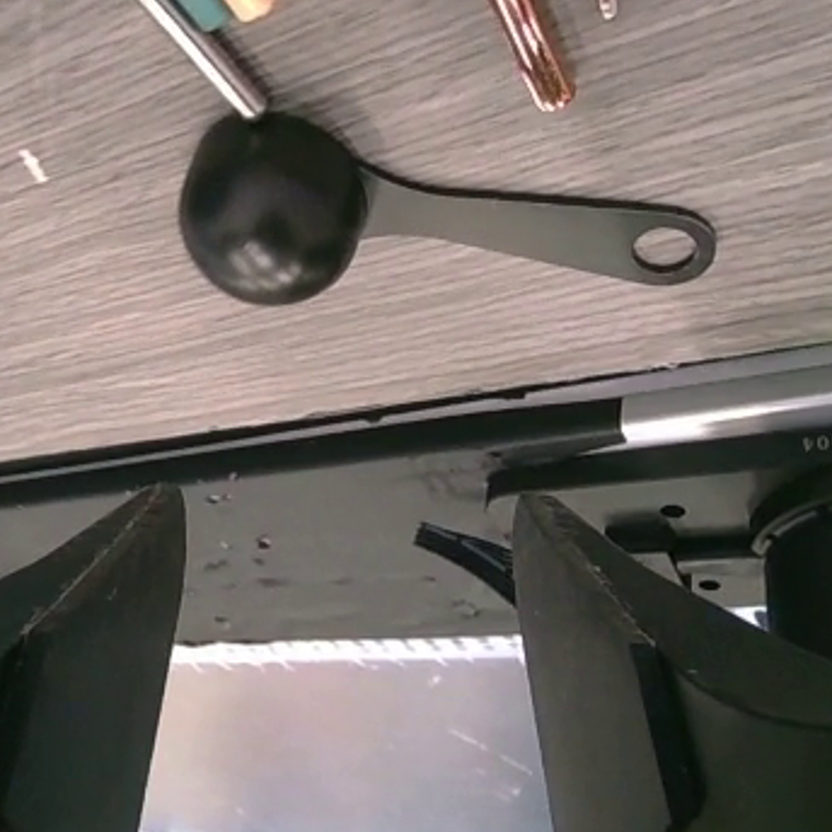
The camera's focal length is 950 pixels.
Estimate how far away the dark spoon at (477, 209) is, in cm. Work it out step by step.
True size ≈ 9.5 cm
Edges: (180, 209), (678, 209)
Apparent size = 678 - 180 = 498 px
Distance = focal length × true size / apparent size = 950 × 9.5 / 498 = 18.1 cm
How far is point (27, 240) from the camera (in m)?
0.227
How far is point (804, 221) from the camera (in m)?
0.176
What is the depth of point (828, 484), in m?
0.216
